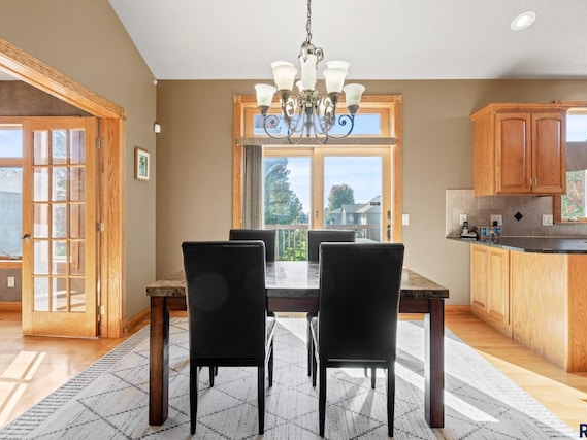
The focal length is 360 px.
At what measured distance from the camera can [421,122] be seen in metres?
4.08

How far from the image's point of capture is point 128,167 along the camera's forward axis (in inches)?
138

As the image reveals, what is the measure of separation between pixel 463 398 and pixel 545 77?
146 inches

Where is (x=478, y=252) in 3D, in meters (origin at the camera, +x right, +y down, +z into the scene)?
(2.01, 0.36, 3.86)

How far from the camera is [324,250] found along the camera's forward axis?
5.71ft

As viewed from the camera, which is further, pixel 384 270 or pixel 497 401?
pixel 497 401

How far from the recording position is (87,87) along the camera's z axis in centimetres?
285

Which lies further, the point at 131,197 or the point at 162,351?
the point at 131,197

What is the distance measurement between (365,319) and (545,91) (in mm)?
3884

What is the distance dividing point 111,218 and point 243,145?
1597 millimetres

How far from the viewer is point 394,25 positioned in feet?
11.2

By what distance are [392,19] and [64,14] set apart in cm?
272

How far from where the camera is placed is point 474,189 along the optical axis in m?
4.06

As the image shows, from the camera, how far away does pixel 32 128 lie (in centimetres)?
334

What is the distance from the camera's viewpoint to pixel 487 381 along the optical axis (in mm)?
2439

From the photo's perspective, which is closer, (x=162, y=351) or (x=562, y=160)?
(x=162, y=351)

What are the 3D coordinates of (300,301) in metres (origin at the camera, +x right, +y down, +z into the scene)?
(0.04, 0.44, 1.91)

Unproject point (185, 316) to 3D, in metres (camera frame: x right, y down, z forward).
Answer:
(-1.21, 1.09, 4.01)

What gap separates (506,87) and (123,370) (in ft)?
15.5

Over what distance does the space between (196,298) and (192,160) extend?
8.89ft

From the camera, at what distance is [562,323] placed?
2.62 metres

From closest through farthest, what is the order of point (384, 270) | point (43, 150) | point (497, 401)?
1. point (384, 270)
2. point (497, 401)
3. point (43, 150)

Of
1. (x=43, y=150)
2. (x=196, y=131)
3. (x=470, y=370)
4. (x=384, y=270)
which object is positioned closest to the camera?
(x=384, y=270)
